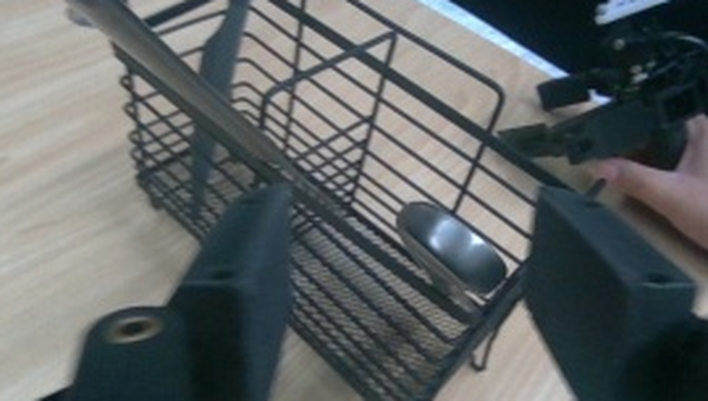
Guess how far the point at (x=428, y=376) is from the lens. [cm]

29.8 cm

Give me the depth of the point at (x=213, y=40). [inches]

11.2 in

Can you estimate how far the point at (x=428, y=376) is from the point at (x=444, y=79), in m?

0.270 m

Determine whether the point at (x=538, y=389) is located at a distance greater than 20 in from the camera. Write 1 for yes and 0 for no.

0

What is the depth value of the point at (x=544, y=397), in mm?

301 mm

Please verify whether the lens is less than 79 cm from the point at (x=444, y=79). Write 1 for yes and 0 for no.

1

